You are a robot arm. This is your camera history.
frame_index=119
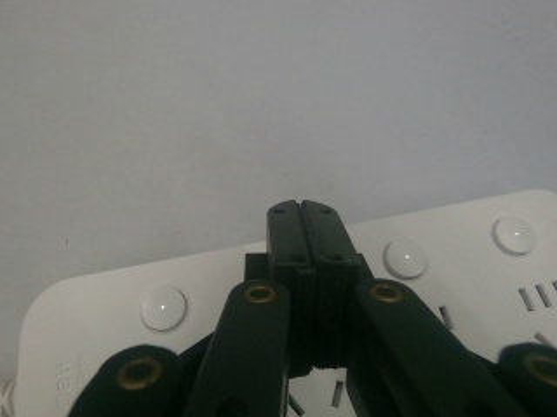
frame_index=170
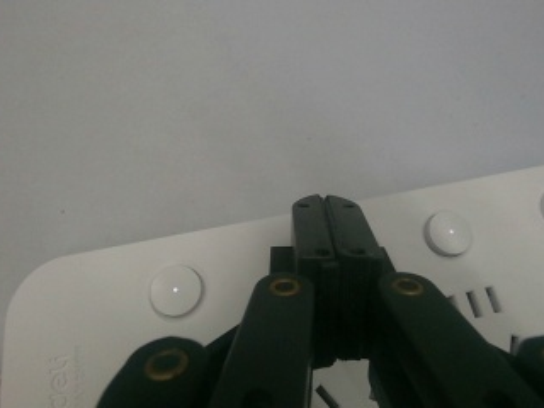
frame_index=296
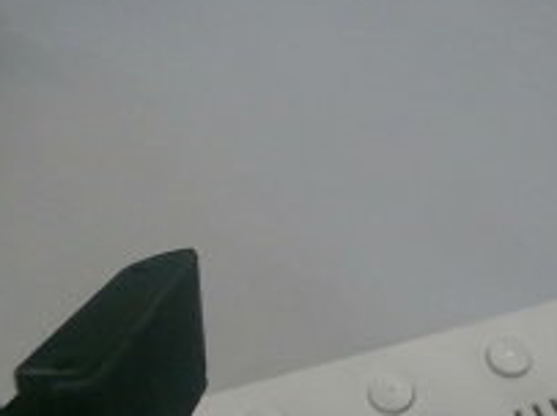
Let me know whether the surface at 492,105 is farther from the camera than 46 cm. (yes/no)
No
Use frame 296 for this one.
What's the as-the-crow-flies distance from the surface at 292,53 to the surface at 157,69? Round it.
Just about 8 cm.
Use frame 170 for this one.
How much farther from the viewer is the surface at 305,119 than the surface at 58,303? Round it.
The surface at 305,119 sits 6 cm further back.
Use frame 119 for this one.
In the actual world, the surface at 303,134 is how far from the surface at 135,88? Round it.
10 cm
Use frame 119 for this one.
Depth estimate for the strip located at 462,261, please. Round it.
I'd say 14 cm.
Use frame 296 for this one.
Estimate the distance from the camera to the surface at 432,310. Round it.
Around 24 cm.
